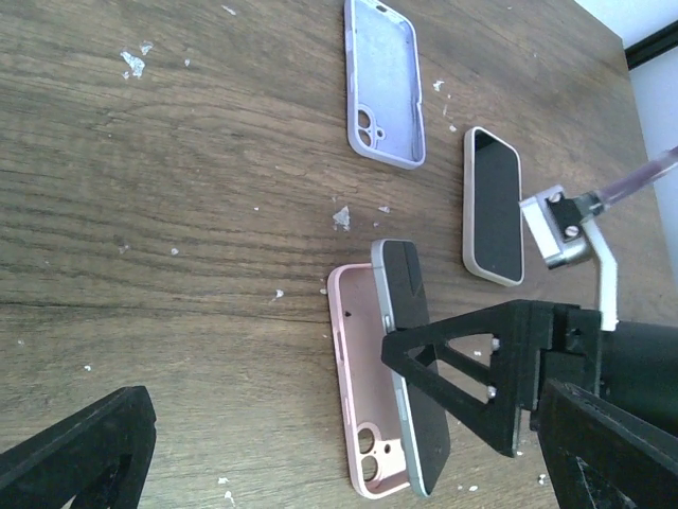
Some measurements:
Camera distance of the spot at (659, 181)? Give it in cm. Roughly 71.0 cm.
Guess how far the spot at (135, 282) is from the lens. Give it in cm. Roughly 22.1 cm.
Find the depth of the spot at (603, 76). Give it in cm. Roughly 65.4 cm.
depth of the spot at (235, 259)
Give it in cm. Roughly 25.5 cm.
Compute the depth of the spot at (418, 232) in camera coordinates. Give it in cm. Roughly 34.8 cm.
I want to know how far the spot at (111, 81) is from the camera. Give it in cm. Roughly 23.7 cm.
